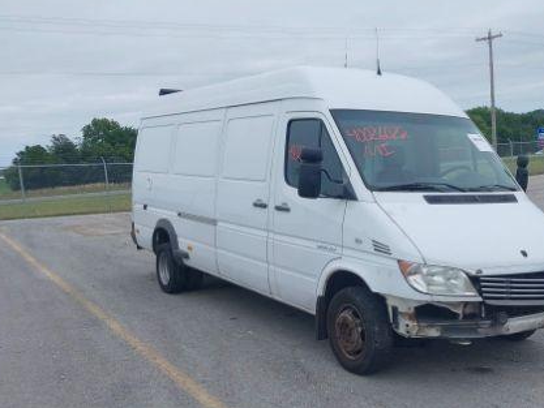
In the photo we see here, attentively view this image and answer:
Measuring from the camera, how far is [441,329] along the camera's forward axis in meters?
4.97

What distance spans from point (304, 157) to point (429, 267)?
1370mm

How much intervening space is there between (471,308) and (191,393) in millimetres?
2213

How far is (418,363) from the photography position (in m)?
5.79

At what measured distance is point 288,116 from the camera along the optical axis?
653 cm

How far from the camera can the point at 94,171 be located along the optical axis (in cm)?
3108

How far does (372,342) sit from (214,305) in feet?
11.2

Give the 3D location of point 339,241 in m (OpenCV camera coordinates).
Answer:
(0.55, 0.31, 5.61)

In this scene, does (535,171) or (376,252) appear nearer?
(376,252)

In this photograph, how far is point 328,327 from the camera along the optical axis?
5811mm

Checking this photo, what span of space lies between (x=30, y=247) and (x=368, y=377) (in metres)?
11.2

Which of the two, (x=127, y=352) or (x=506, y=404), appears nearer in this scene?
(x=506, y=404)

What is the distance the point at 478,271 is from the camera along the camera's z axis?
192 inches

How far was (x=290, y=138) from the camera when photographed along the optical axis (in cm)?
648

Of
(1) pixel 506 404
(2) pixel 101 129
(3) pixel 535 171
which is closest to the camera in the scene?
(1) pixel 506 404

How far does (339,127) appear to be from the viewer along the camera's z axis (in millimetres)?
5942

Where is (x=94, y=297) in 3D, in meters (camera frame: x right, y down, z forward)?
(-2.29, 1.22, 9.07)

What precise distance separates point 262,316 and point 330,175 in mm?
2466

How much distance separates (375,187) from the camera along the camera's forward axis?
18.2ft

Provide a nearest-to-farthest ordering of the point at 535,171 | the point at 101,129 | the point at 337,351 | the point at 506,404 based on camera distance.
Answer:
the point at 506,404, the point at 337,351, the point at 535,171, the point at 101,129

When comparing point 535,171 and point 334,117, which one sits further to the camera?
point 535,171

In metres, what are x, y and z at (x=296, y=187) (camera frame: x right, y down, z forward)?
(0.22, -0.15, 6.23)

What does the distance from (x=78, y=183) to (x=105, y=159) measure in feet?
44.7
